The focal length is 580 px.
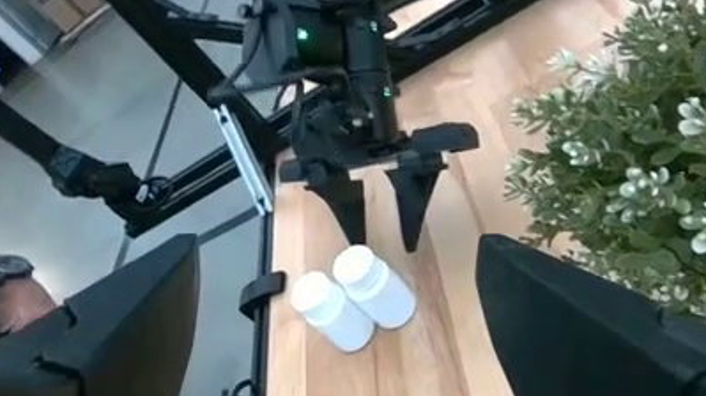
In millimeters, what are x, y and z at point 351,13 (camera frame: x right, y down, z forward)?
(-3, -152, 464)

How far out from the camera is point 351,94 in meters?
0.469

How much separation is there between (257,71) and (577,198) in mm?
278

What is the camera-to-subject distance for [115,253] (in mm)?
2693

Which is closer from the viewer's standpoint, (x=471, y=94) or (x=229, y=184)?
(x=471, y=94)

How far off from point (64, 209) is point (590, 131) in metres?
3.759

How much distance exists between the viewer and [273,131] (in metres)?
0.779

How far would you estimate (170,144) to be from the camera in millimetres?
3237

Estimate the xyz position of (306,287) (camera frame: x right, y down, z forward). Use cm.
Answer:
(-4.0, 7.3, 47.5)

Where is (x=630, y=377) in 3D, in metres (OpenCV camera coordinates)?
(0.031, 0.020, 0.071)

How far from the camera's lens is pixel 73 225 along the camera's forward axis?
3207 millimetres

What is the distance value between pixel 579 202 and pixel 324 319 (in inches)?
10.05

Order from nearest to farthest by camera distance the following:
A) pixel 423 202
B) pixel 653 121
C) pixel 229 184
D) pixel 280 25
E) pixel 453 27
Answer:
pixel 653 121 → pixel 280 25 → pixel 423 202 → pixel 453 27 → pixel 229 184

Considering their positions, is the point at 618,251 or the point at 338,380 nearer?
the point at 618,251

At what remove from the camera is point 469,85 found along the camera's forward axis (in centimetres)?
64.9

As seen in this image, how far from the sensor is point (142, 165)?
3.210 meters

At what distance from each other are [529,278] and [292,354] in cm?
47.5

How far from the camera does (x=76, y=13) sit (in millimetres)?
5057

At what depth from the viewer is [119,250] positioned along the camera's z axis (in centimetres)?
270.9

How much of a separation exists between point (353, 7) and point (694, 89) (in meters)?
0.284

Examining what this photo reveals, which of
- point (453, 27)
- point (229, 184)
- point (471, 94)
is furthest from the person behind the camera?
point (229, 184)

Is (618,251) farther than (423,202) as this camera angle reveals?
No

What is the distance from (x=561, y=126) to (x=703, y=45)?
0.201 feet
